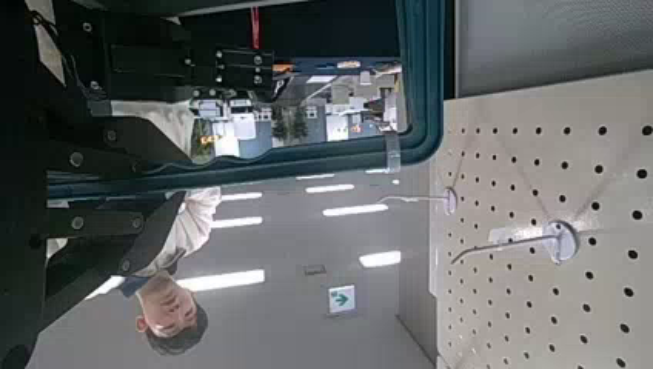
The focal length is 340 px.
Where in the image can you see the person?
(170,300)
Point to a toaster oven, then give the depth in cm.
toaster oven not found
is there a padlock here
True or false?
false
